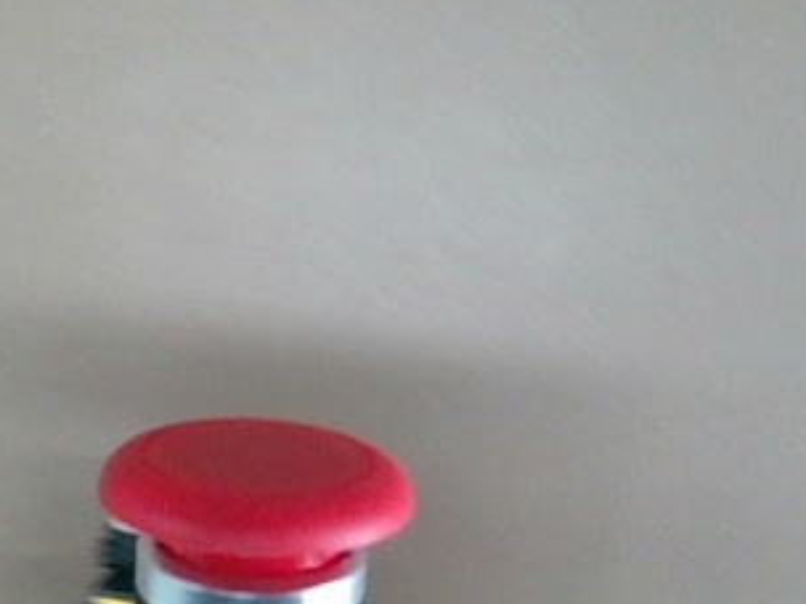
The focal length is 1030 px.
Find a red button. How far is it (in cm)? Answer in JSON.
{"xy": [255, 504], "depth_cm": 12.2}
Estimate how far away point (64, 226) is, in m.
0.36
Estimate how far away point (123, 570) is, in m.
0.34
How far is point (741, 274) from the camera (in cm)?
35.2
